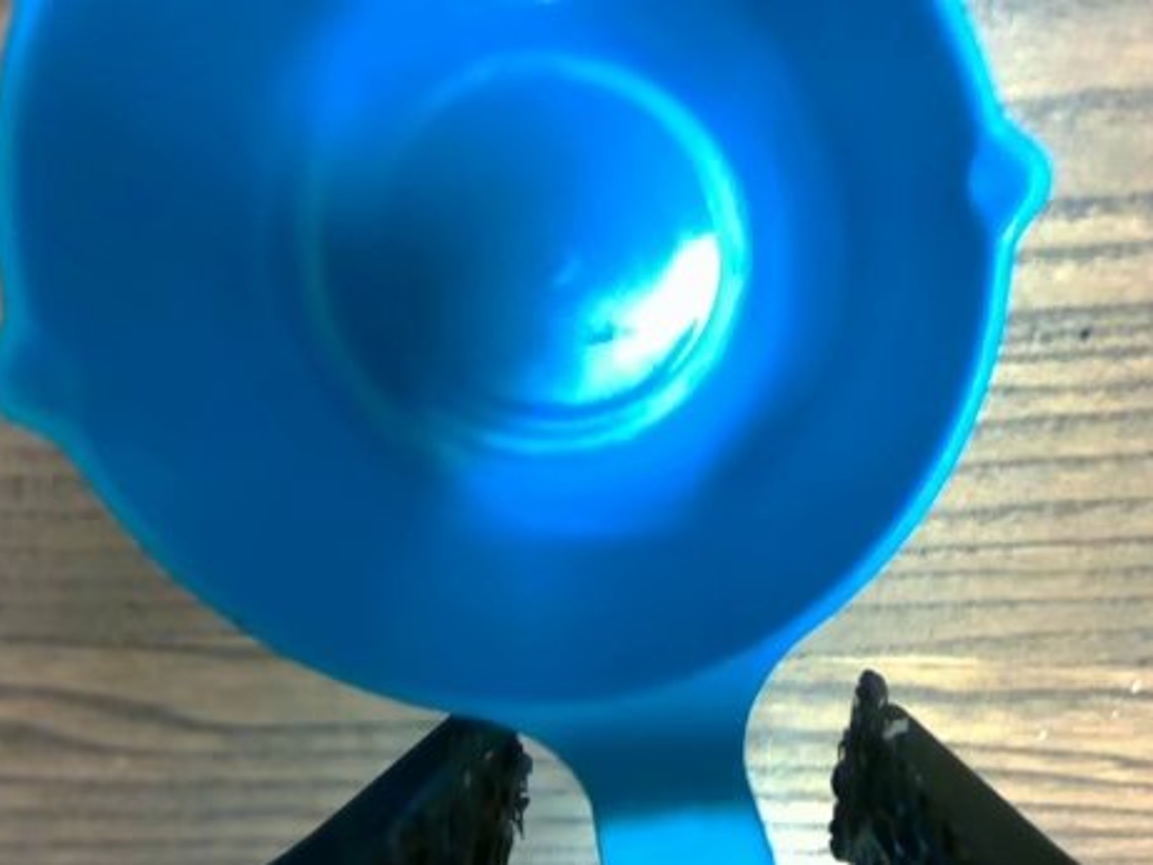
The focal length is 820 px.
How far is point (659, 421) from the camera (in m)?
0.116
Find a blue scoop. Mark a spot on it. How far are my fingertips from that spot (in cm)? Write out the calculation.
Where the fingertips would meet: at (686, 738), depth ≈ 9.5 cm
Blue scoop: at (506, 283), depth ≈ 11.0 cm
Forward = object depth - fingertip depth = 11.0 - 9.5 = 1.5 cm
Right of the fingertips ≈ -2.5 cm
Down from the fingertips ≈ -5.6 cm
Straight-line distance = sqrt(forward^2 + right^2 + down^2) = sqrt(1.5^2 + (-2.5)^2 + (-5.6)^2) = 6.3 cm
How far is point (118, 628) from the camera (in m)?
0.121
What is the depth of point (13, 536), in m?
0.116
